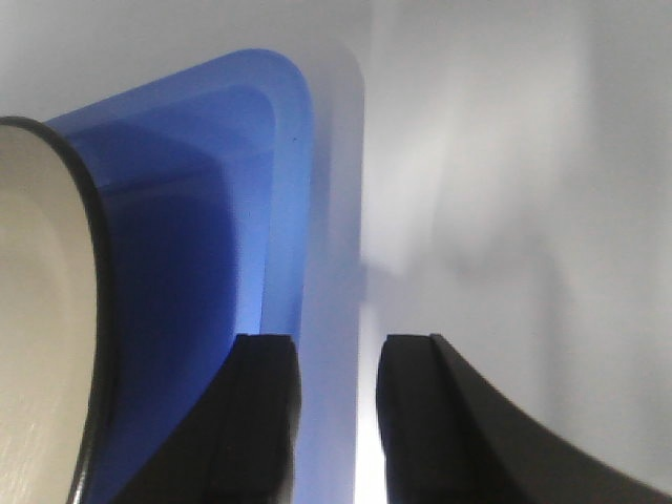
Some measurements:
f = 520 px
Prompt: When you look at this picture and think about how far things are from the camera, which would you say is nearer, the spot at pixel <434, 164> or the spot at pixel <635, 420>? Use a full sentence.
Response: Out of the spot at pixel <434, 164> and the spot at pixel <635, 420>, closest to the camera is the spot at pixel <635, 420>.

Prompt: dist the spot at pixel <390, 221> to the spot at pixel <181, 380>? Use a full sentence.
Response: Measured point to point, the spot at pixel <390, 221> and the spot at pixel <181, 380> are 0.108 m apart.

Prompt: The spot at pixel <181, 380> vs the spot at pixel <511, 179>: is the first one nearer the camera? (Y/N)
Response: N

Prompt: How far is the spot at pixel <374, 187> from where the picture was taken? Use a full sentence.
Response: The camera sees the spot at pixel <374, 187> at a depth of 0.191 m.

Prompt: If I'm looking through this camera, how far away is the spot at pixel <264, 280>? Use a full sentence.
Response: The distance from the camera to the spot at pixel <264, 280> is 0.163 m.

